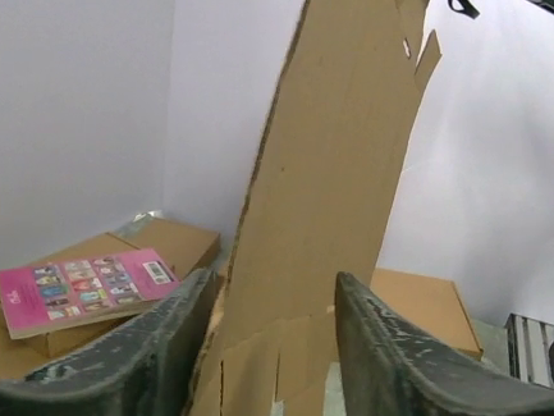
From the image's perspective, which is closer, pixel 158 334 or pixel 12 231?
pixel 158 334

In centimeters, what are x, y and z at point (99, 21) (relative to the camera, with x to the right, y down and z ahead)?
(-26.9, -28.2, 76.0)

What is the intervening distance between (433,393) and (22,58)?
2.376 ft

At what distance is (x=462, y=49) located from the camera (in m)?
0.770

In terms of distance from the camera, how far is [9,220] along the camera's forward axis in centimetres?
71.2

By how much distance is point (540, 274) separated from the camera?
0.834 meters

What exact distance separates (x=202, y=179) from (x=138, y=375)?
94.9 cm

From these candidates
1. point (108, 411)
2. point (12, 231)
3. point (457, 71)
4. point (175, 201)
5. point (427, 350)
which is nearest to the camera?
point (108, 411)

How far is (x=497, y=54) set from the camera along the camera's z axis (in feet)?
2.481

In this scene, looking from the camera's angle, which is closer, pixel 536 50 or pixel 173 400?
pixel 173 400

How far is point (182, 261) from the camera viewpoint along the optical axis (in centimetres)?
80.6

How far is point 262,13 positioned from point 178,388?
0.848 m

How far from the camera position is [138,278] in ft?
2.050

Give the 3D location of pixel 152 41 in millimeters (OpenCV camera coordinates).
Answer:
(-218, -292, 885)

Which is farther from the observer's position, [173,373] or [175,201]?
[175,201]

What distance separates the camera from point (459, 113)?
798 mm

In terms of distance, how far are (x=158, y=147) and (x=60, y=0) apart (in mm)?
353

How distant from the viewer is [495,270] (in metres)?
0.857

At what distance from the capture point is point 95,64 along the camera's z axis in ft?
2.546

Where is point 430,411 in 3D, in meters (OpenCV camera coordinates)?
(0.019, 0.025, 0.060)

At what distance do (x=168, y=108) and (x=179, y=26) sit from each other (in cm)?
15.5

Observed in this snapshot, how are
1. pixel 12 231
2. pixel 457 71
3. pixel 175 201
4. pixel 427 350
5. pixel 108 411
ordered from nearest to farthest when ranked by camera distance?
pixel 108 411
pixel 427 350
pixel 12 231
pixel 457 71
pixel 175 201

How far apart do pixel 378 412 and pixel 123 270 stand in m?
0.592
